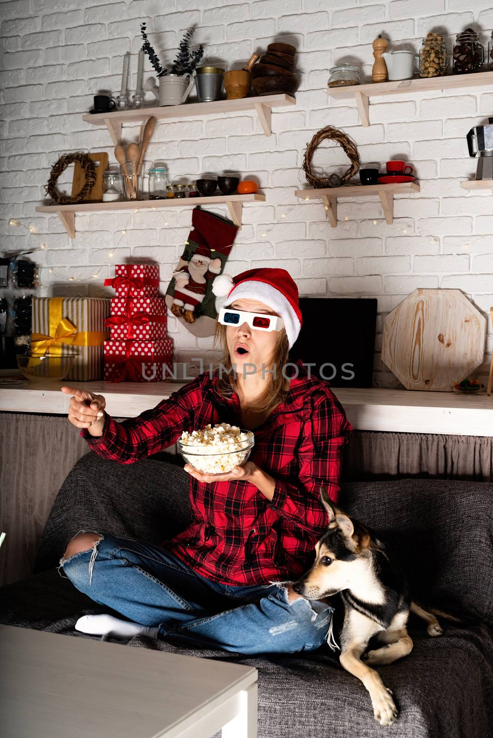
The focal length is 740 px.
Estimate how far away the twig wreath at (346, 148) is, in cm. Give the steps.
Edges: (330, 126), (330, 187)
Real span ≈ 23.7 cm
Apparent span = 187 - 126 = 61 px
Distance from the camera = focal length * real span / apparent span = 740 * 23.7 / 61 = 287.5 cm
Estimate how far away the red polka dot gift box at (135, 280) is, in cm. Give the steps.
Edges: (104, 281), (159, 280)
Real span ≈ 24.0 cm
Apparent span = sqrt((159 - 104)^2 + (281 - 280)^2) = 55 px
Distance from the camera = focal length * real span / apparent span = 740 * 24.0 / 55 = 322.9 cm
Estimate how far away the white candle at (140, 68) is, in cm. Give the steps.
Edges: (141, 48), (139, 94)
Real span ≈ 20.2 cm
Apparent span = sqrt((141 - 139)^2 + (94 - 48)^2) = 46 px
Distance from the camera = focal length * real span / apparent span = 740 * 20.2 / 46 = 325.0 cm
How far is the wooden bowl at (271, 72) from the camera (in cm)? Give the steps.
Edges: (251, 73), (294, 73)
Real span ≈ 16.7 cm
Apparent span = 294 - 251 = 43 px
Distance from the camera = focal length * real span / apparent span = 740 * 16.7 / 43 = 287.4 cm
